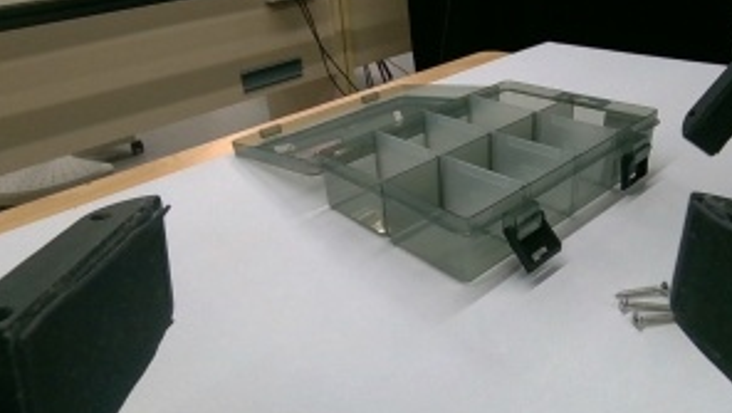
> What distance separates the surface at (570, 68) from the surface at (241, 43)?
About 1036 millimeters.
> Length of the straight line joining the surface at (523, 285) and the surface at (6, 181)?
About 1806 millimeters.
> Give me the range from the camera to the surface at (241, 43).
About 1420 millimeters.
> What distance is the surface at (555, 184) from the camera at?
About 297 millimeters.
> Find the difference in distance from the camera, the surface at (570, 68) versus the surface at (523, 285).
About 322 millimeters.
> The surface at (199, 377) or the surface at (315, 270), which one's closer?
The surface at (199, 377).
> I'd like the distance from the camera to the surface at (6, 181).
About 1631 millimeters.
> How far is the surface at (315, 270) to the surface at (555, 184)?
About 142 millimeters.
